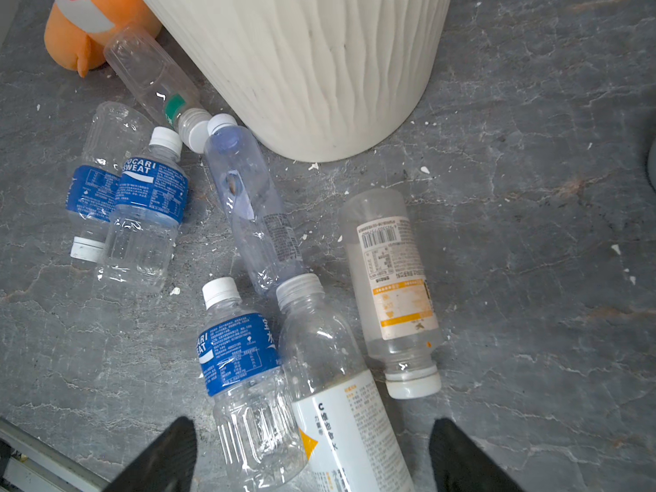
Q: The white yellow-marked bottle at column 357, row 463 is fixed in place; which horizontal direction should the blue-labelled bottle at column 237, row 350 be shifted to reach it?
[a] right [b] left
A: [a]
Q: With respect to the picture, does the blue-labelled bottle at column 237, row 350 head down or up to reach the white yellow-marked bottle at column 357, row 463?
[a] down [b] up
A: [a]
